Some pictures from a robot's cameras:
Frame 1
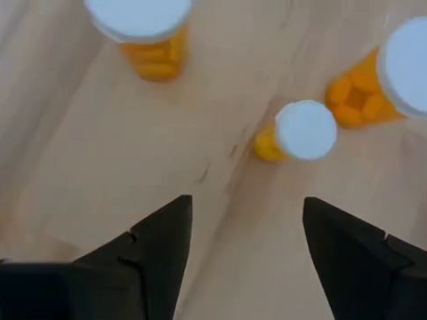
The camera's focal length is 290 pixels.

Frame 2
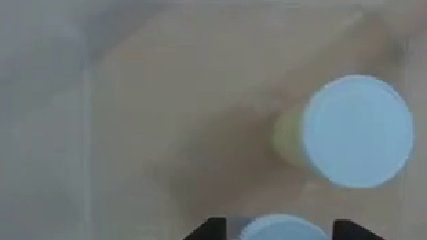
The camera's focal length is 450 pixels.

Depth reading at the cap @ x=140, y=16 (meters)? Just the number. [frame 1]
0.118
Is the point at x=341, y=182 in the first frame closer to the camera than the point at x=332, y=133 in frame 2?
no
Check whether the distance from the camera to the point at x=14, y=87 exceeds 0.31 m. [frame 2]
no
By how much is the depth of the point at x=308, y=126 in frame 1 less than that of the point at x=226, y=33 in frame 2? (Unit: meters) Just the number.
0.047
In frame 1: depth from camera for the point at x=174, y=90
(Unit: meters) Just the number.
0.184
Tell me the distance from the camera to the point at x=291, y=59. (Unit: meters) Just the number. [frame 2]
0.174
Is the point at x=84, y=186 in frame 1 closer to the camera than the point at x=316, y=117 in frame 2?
no
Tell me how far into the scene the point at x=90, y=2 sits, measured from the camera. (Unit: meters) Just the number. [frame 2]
0.173
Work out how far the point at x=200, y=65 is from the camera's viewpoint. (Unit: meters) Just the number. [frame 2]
0.173
